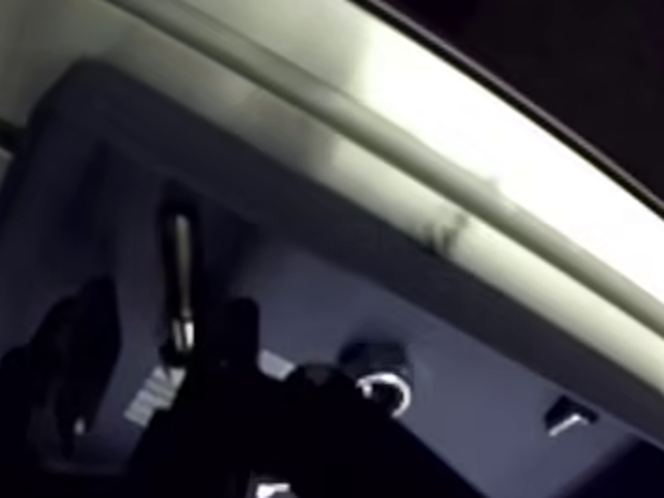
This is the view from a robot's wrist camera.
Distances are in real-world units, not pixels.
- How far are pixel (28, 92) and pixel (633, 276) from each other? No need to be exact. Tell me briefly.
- Best guess: 171 millimetres.
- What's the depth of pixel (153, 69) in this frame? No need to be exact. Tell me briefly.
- It's 162 millimetres away.
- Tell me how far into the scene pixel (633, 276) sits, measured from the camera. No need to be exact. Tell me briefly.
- Somewhere near 192 millimetres.
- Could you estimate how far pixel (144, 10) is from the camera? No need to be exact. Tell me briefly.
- Maybe 158 millimetres.
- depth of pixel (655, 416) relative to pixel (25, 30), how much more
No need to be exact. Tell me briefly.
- The gap is 40 millimetres.
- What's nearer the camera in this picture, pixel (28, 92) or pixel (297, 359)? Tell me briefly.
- pixel (28, 92)
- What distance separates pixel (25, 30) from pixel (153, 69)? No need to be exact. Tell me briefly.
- It's about 34 millimetres.
